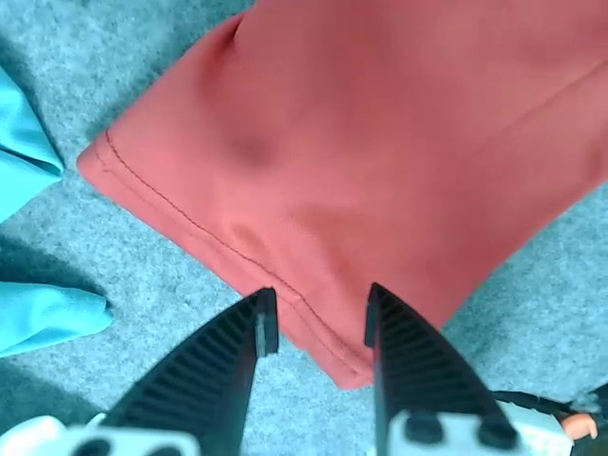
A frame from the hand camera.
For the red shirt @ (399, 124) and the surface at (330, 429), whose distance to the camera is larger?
the surface at (330, 429)
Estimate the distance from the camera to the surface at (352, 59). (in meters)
0.161 metres
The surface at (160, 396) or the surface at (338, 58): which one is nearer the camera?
the surface at (160, 396)
